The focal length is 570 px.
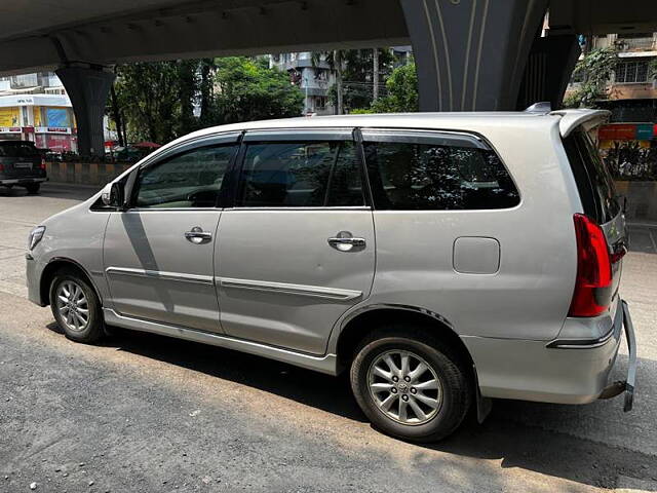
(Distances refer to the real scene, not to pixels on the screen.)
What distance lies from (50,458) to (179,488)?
0.82 metres

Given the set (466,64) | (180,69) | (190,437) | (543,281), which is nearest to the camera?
(543,281)

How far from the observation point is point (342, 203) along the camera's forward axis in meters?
3.36

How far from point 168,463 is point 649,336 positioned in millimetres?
4249

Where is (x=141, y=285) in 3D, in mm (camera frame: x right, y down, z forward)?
(-1399, 288, 4254)

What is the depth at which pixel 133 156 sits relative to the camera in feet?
96.4

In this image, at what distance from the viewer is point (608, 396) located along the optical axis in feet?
9.82

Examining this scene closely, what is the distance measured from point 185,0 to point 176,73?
2029 centimetres

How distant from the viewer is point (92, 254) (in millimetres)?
4457

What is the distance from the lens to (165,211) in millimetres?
4086

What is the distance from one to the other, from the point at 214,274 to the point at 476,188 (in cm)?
181

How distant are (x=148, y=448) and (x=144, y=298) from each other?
134 cm

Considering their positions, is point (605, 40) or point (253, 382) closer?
point (253, 382)

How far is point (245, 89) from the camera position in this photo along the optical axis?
4797cm

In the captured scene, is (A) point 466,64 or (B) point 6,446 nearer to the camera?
(B) point 6,446

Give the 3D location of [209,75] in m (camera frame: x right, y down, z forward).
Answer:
(-9.11, -13.13, 43.75)

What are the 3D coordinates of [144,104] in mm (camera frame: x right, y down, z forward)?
(-12850, -9915, 39719)

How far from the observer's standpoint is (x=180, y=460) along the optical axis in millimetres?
3109

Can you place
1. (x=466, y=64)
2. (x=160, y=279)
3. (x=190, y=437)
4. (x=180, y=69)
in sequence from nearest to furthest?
(x=190, y=437) < (x=160, y=279) < (x=466, y=64) < (x=180, y=69)

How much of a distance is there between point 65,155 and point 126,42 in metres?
6.54

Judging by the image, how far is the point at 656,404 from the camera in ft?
12.3

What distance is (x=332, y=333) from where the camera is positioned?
3.40 meters

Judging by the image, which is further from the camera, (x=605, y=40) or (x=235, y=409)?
(x=605, y=40)
